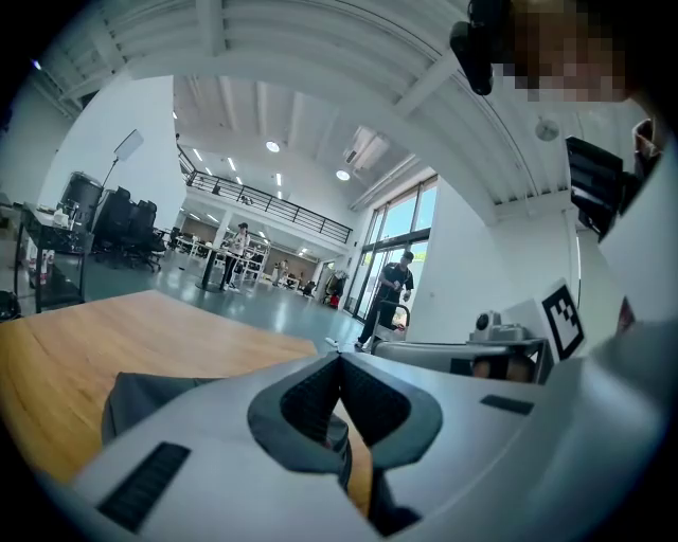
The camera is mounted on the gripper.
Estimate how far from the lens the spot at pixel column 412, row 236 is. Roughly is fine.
382 centimeters
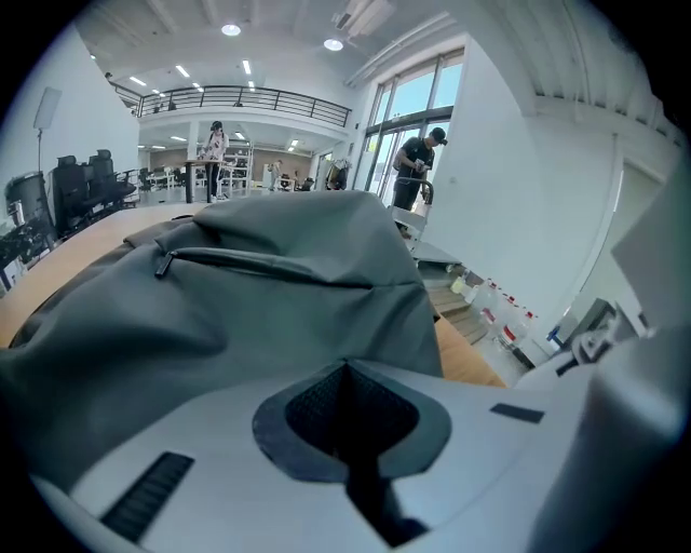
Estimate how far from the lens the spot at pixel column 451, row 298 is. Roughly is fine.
153 centimeters
